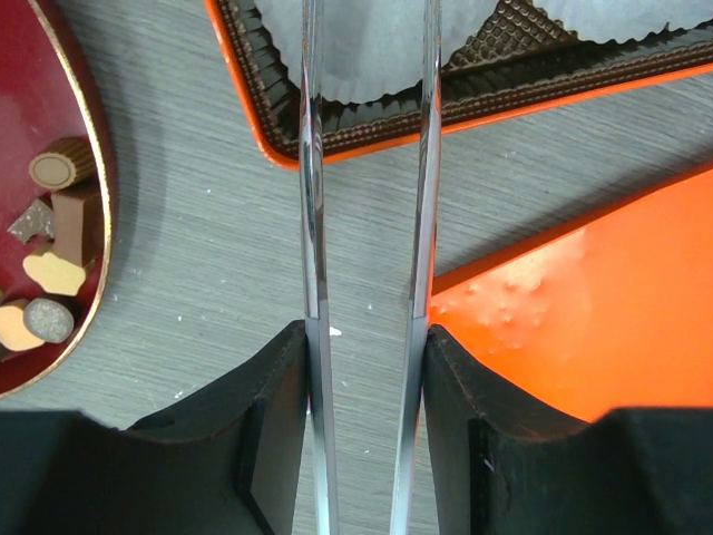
farther one between the spot at (402, 156) and the spot at (578, 54) - the spot at (402, 156)
nearest pick (the spot at (295, 109), the spot at (74, 126)) - the spot at (295, 109)
the spot at (428, 32) observed depth - 172 mm
the spot at (392, 290) depth estimate - 251 mm
the spot at (181, 342) depth (from camera) - 275 mm
the spot at (578, 54) ↔ the spot at (74, 126) distance - 209 mm
